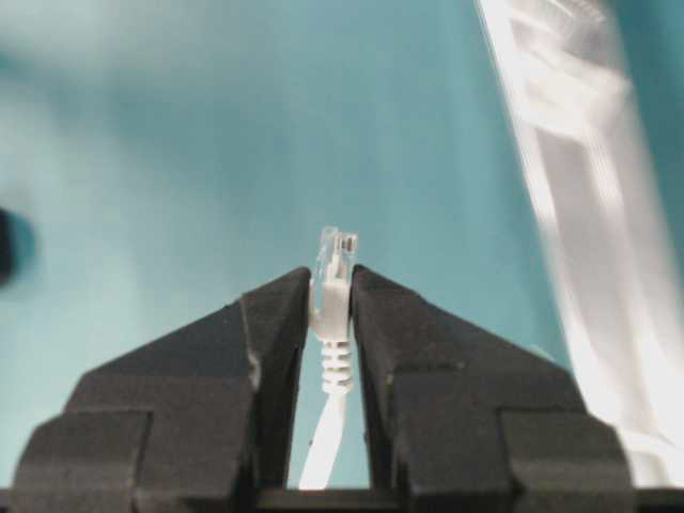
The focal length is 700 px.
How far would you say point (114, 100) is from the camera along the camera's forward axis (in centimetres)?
25.8

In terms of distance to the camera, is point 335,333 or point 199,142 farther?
point 199,142

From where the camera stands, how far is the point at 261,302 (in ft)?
0.38

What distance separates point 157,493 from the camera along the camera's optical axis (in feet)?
0.22

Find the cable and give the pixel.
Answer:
(332, 322)

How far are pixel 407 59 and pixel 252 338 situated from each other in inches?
6.62

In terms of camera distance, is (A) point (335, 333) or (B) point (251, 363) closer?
(B) point (251, 363)

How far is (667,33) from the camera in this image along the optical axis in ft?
0.75

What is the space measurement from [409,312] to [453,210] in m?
0.14

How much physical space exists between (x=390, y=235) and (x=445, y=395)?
0.17 metres

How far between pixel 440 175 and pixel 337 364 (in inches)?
4.08

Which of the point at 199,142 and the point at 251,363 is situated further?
the point at 199,142

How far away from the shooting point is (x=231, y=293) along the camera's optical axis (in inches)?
10.05

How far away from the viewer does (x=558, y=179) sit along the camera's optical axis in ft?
0.79

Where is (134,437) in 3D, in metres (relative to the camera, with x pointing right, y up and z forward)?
(-0.021, -0.018, 0.072)

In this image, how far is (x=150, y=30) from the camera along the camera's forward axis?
25.4 cm

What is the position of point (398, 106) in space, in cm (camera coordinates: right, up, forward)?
(2.1, 5.6, 24.1)

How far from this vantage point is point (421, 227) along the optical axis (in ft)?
0.80
